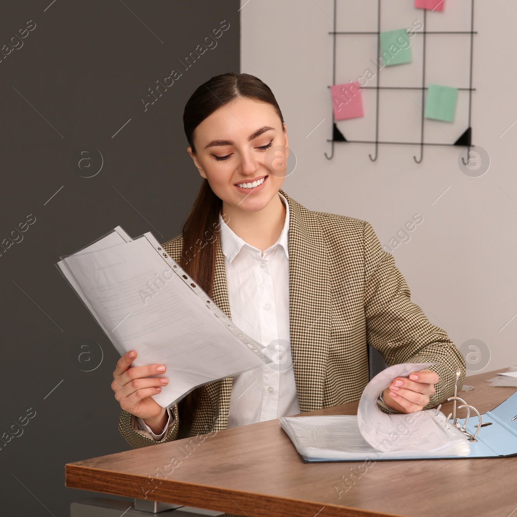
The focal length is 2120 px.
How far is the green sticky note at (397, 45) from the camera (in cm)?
472.9
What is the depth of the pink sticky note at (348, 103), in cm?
478.7
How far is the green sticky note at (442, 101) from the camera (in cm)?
468.6
